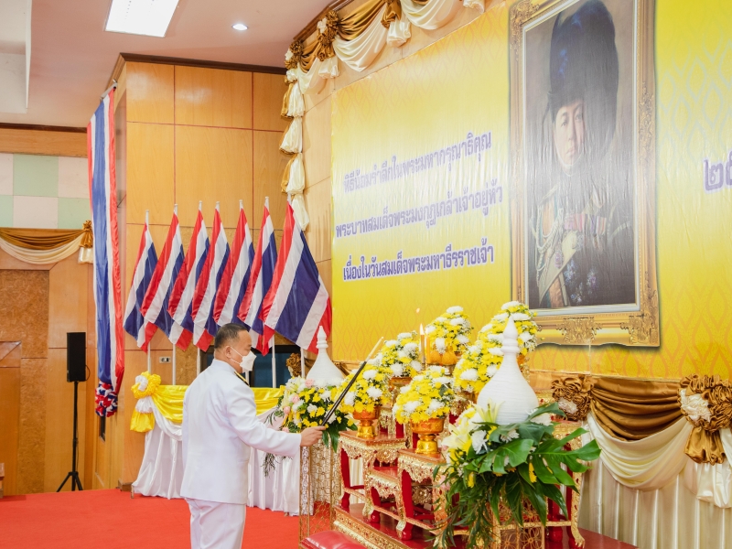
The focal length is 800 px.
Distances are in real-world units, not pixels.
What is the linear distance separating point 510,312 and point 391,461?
1.10m

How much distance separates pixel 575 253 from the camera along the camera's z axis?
445cm

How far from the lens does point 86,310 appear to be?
41.7ft

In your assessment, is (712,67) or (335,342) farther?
(335,342)

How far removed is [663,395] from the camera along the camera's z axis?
12.6ft

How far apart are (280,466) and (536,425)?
14.4 ft

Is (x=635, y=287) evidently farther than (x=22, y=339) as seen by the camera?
No

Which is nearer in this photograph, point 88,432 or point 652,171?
point 652,171

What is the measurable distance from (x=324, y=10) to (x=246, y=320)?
308cm

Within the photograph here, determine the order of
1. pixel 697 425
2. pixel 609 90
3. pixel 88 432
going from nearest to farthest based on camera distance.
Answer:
1. pixel 697 425
2. pixel 609 90
3. pixel 88 432

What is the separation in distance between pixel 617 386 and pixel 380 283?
8.95ft

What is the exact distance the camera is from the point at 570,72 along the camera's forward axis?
4.54 m

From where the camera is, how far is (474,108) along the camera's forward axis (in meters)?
5.43

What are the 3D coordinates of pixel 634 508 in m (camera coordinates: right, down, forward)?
(1.38, 1.21, 4.13)

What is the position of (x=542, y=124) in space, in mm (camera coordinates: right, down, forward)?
(1045, -887, 4750)

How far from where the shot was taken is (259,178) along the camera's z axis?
30.4 feet

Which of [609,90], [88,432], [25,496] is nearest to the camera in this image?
[609,90]

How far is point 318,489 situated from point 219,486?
2.03 m

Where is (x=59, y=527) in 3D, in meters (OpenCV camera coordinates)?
(-2.62, 2.16, 6.84)

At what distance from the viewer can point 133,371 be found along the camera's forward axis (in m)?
8.75

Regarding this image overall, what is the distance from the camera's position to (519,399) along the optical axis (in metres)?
3.11

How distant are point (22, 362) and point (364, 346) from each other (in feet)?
26.1

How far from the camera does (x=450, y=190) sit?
5.67 metres
